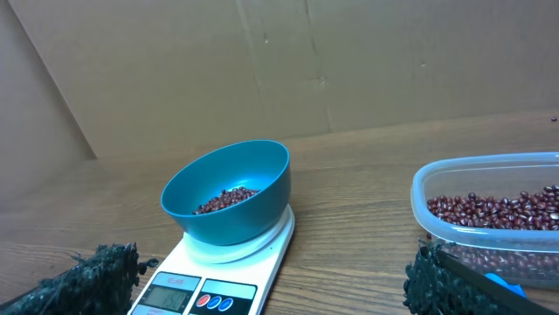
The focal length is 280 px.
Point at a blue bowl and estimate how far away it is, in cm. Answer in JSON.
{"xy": [249, 163], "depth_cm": 43.1}
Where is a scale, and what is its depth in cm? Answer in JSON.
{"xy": [212, 279], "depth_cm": 31.8}
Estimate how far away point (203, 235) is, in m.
0.313
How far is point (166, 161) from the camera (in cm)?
76.4
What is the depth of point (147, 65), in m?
0.722
